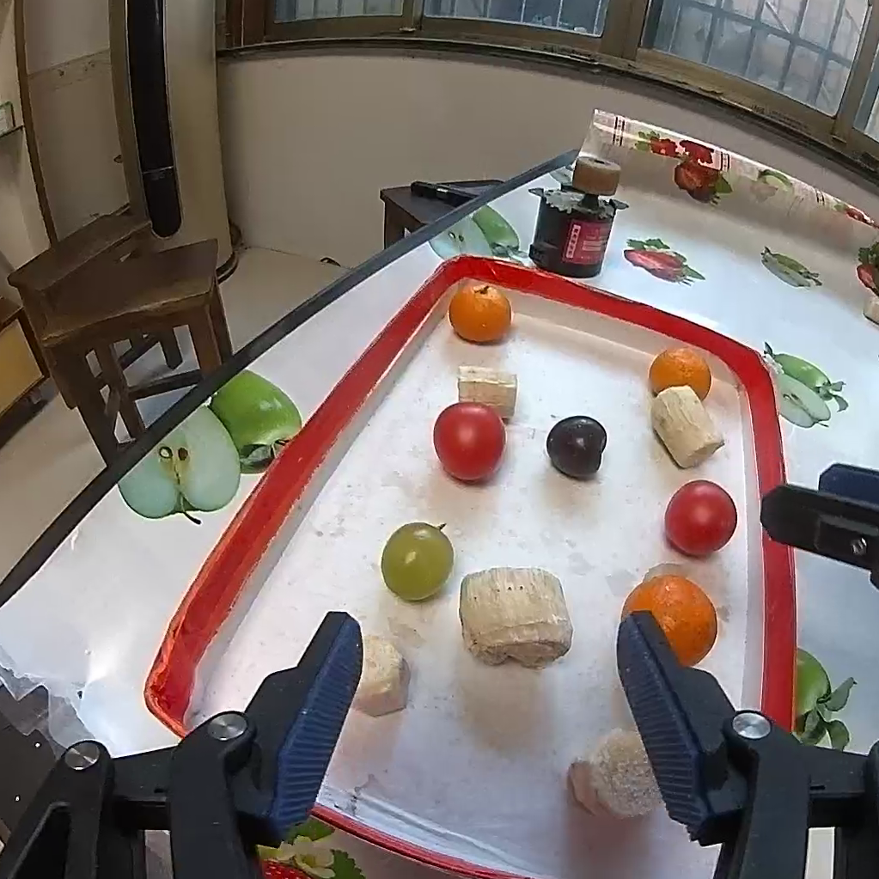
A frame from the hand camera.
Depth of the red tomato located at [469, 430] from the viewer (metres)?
0.218 m.

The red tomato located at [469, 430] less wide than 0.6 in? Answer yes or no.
No.

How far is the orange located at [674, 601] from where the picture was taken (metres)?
0.170 m.

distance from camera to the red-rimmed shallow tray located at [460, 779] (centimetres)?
15.3 cm.

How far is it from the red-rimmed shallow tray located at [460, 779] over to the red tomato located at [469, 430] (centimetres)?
13.4 cm.

